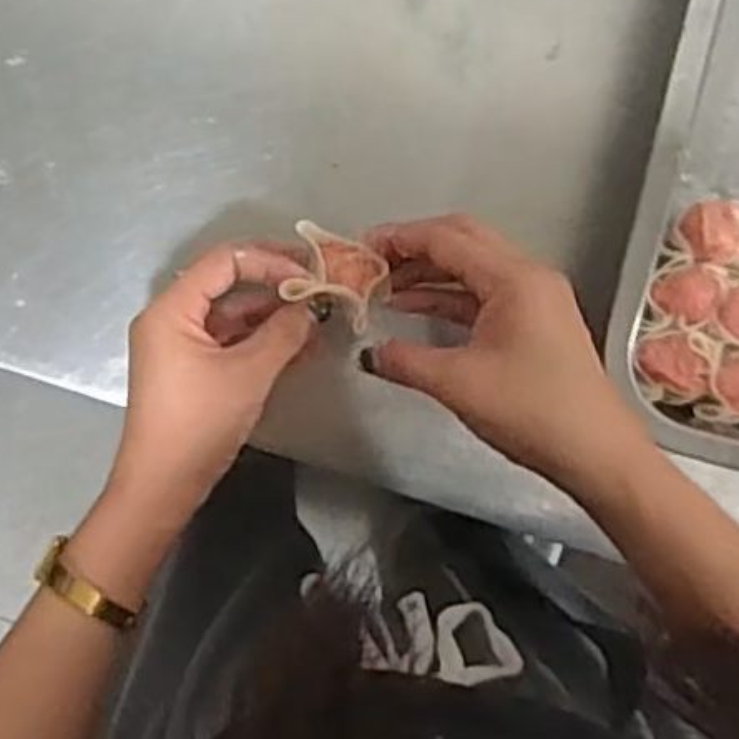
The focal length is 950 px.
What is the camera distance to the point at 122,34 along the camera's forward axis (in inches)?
18.52

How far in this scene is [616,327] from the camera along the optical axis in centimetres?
45.2

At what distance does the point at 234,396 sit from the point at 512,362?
110 millimetres

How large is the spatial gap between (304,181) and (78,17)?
0.150m

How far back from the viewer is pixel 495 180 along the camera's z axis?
1.595 feet

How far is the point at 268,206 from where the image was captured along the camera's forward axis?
478 mm

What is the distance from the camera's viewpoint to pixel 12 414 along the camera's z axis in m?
1.178

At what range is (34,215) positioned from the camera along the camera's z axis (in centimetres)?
47.2

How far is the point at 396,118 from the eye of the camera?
1.583 feet

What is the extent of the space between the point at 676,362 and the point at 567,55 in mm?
155

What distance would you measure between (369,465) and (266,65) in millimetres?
210

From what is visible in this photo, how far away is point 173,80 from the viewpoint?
18.75 inches

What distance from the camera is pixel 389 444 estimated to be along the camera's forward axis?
503mm

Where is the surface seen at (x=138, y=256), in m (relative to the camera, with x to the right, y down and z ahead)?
(-0.119, -0.058, 0.478)

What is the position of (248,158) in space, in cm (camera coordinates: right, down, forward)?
(-6.2, -10.9, 48.0)

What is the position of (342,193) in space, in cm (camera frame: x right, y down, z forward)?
(-1.5, -9.0, 48.1)
